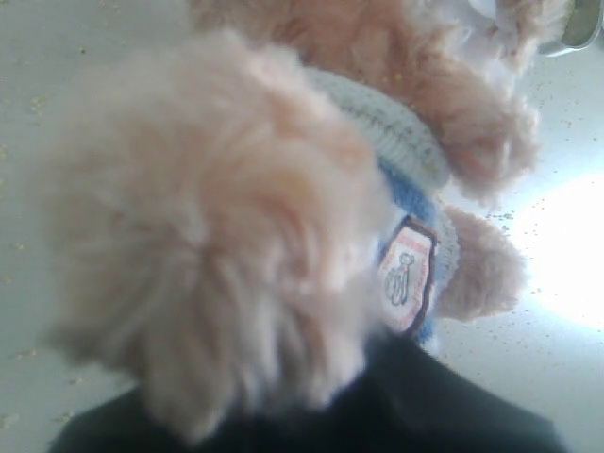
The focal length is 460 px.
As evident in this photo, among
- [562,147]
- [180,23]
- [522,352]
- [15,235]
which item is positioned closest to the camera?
[15,235]

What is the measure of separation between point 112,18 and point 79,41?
0.017 m

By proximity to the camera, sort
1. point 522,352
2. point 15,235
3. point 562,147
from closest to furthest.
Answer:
point 15,235, point 522,352, point 562,147

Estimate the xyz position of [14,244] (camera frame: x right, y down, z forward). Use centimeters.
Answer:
(-10.3, 1.4, 16.9)

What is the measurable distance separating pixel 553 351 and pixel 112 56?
0.403m

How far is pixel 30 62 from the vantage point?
0.582 feet

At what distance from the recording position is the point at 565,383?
1.345ft

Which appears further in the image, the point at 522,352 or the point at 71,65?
the point at 522,352

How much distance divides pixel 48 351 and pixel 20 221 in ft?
0.161

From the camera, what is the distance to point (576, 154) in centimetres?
43.9

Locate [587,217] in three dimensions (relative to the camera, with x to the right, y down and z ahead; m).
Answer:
(0.274, 0.011, 0.447)

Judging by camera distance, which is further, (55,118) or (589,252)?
(589,252)

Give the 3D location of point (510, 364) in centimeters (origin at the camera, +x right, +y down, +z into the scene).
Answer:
(16.1, 12.2, 35.9)

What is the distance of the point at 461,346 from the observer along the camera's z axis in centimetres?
32.5

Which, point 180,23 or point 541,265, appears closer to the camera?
point 180,23

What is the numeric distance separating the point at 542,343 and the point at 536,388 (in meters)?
0.036

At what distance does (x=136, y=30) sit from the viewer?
0.199 m

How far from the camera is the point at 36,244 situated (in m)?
0.173

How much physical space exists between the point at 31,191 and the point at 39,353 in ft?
0.195

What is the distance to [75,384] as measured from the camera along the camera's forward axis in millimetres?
178

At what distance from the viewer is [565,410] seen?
408 millimetres

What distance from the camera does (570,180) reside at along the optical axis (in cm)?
43.0

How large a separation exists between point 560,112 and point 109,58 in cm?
39.1
